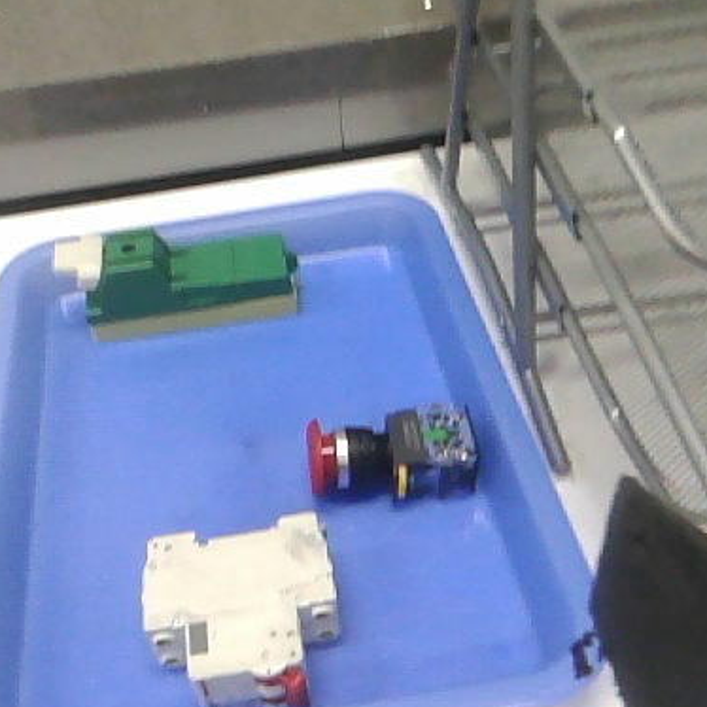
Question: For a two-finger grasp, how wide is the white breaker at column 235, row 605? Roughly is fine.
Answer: About 7 centimetres.

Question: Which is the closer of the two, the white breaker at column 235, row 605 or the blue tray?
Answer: The white breaker.

